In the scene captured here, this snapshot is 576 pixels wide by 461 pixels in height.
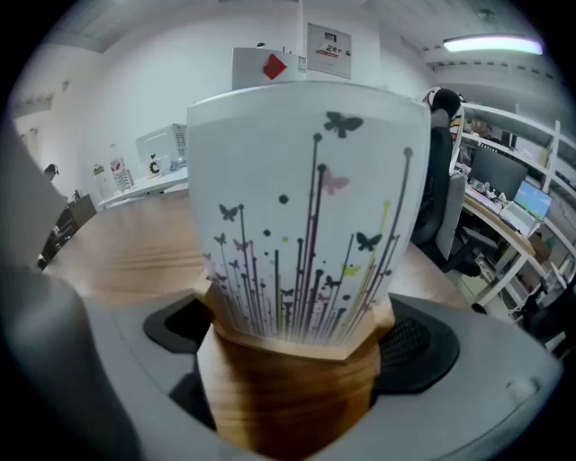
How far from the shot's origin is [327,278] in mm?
71

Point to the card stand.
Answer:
(290,335)

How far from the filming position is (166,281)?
4.54 inches

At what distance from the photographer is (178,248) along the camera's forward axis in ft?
0.526

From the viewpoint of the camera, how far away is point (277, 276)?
0.245 ft

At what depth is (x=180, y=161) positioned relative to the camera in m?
0.607

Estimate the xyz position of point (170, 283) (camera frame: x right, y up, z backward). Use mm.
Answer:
(-129, -60, -114)

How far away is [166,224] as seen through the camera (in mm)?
215

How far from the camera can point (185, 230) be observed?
0.658 ft

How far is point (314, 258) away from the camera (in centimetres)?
6.7

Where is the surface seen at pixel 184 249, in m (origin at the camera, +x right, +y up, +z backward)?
(-0.144, -0.030, -0.159)
